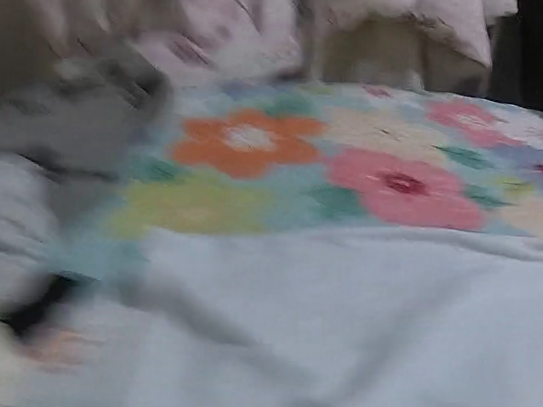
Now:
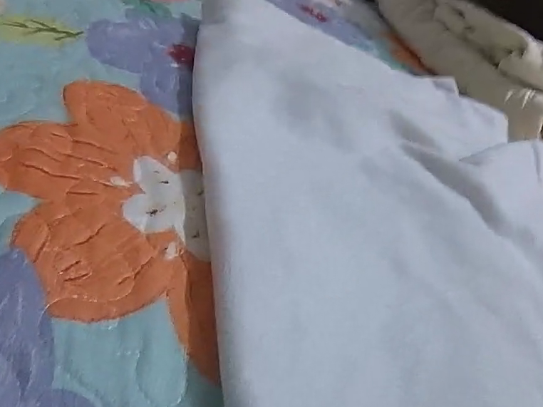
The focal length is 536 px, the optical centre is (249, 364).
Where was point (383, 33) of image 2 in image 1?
out of view
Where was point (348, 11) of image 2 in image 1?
out of view
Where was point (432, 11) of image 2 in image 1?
out of view
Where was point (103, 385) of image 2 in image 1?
out of view
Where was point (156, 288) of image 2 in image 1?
out of view
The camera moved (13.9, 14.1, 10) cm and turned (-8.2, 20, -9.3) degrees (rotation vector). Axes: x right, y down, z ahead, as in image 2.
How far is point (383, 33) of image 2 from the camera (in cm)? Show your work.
Match in image 1: out of view, so can't triangulate
Depth by eye ≈ 60.4 cm
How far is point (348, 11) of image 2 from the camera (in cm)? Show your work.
Match in image 1: out of view, so can't triangulate
Depth by eye ≈ 62.0 cm
